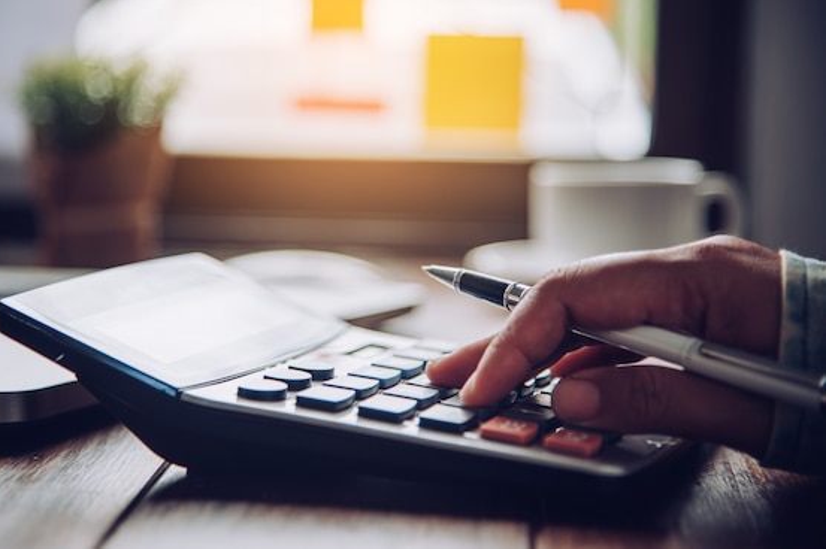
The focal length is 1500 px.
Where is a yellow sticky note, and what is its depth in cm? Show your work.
Position in the image: (474, 88)
Edges: (474, 148), (475, 36)
Apparent span = sqrt((475 - 474)**2 + (148 - 36)**2) = 112 px
Real span ~ 7.3 cm
Depth = focal length * real span / apparent span = 1500 * 7.3 / 112 = 97.8 cm
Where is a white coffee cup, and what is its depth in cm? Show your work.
Position in the image: (626, 205)
Edges: (528, 209), (740, 200)
Apparent span = sqrt((740 - 528)**2 + (209 - 200)**2) = 212 px
Real span ~ 10.8 cm
Depth = focal length * real span / apparent span = 1500 * 10.8 / 212 = 76.4 cm
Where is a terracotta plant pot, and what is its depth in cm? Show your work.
Position in the image: (100, 200)
Edges: (39, 254), (163, 148)
Apparent span = sqrt((163 - 39)**2 + (254 - 148)**2) = 163 px
Real span ~ 8.9 cm
Depth = focal length * real span / apparent span = 1500 * 8.9 / 163 = 81.9 cm
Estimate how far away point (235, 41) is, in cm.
99.8
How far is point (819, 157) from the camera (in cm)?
89.8
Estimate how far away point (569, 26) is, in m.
0.98
